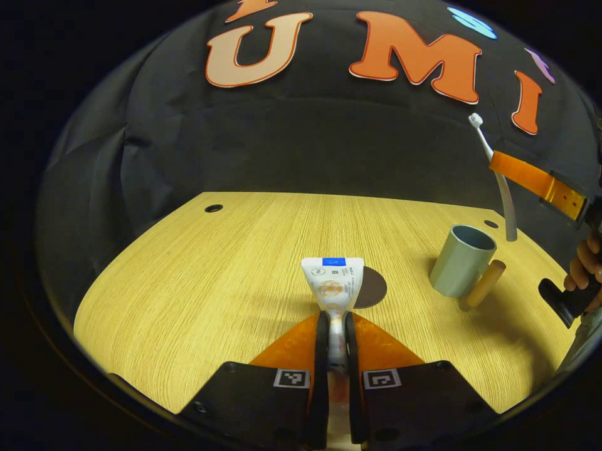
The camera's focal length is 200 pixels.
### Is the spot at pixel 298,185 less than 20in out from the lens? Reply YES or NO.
NO

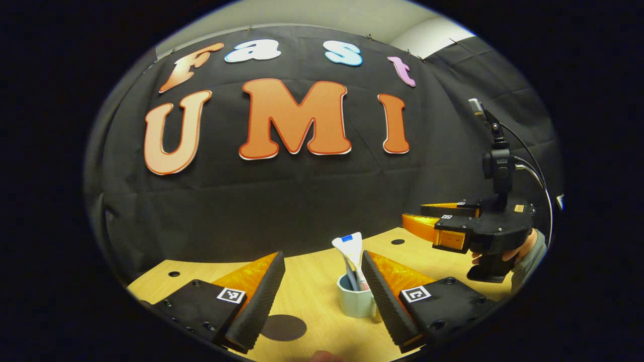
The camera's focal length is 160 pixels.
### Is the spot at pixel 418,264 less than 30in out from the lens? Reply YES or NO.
YES

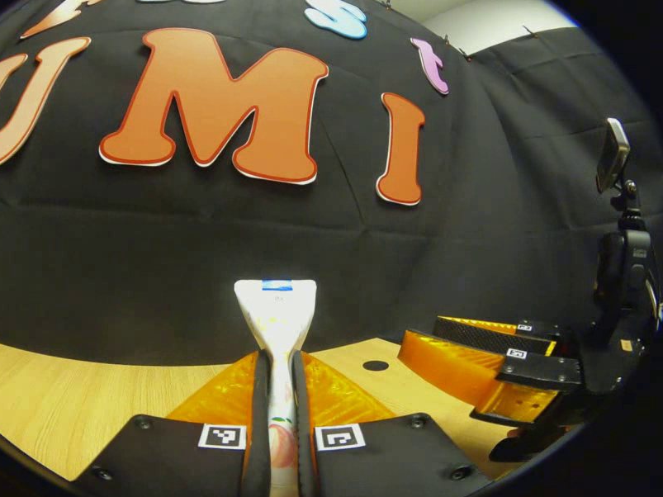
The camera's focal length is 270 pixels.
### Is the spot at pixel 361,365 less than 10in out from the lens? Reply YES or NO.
NO

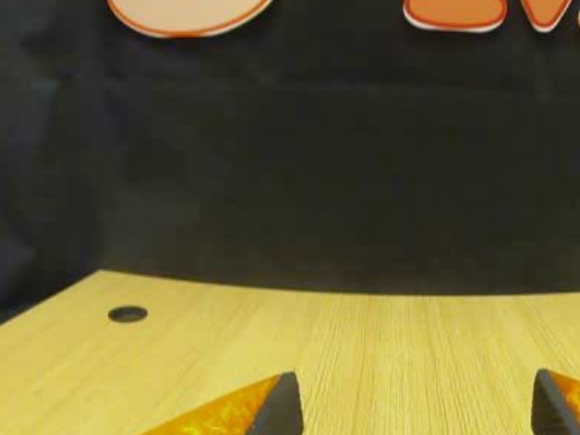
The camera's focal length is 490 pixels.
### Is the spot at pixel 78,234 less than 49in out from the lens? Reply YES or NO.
YES

